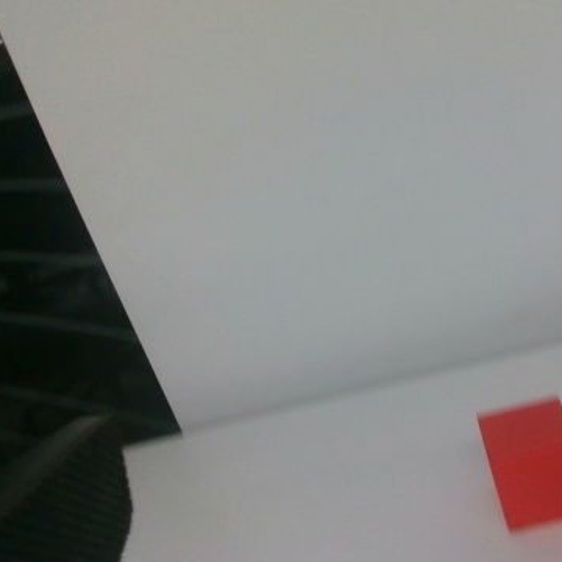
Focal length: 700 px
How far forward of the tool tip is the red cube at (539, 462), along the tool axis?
21.5 centimetres forward.
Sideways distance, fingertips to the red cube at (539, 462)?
That's 8.8 centimetres right.
